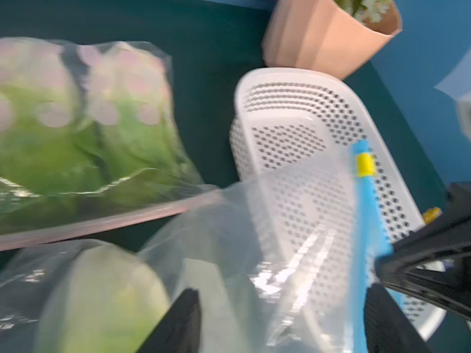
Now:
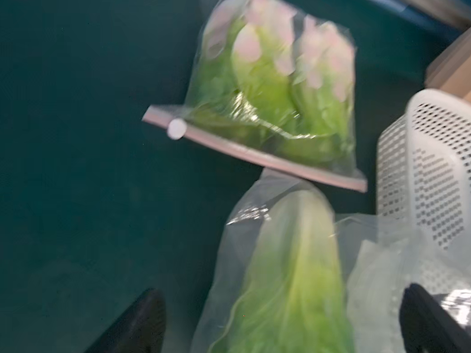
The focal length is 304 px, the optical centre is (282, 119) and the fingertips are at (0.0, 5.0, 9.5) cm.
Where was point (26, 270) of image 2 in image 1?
out of view
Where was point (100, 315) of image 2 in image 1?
out of view
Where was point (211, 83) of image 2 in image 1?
out of view
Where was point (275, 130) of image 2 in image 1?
[72, 194]
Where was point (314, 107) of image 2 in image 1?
[118, 144]
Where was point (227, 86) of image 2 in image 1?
out of view
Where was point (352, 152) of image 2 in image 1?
[191, 168]
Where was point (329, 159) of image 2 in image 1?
[170, 187]
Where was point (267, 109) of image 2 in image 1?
[48, 176]
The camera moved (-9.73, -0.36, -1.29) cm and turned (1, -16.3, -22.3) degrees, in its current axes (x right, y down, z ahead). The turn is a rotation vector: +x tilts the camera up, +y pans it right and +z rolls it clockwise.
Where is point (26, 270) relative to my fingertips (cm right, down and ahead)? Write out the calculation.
In image 1: out of view, so can't triangulate
Estimated depth ≈ 24.0 cm
Right of the camera ≈ -20.3 cm
Down from the camera ≈ 11.1 cm
From the fingertips = (right, down, depth) − fingertips = (-20.3, 11.1, 24.0) − (0.0, 5.0, 9.5) = (-20.3, 6.1, 14.5) cm
Between the fingers? no
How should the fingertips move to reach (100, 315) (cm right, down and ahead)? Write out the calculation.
In image 1: out of view, so can't triangulate
Estimated depth ≈ 25.1 cm
Right of the camera ≈ -15.0 cm
Down from the camera ≈ 15.1 cm
From the fingertips = (right, down, depth) − fingertips = (-15.0, 15.1, 25.1) − (0.0, 5.0, 9.5) = (-15.0, 10.1, 15.6) cm
Between the fingers? no
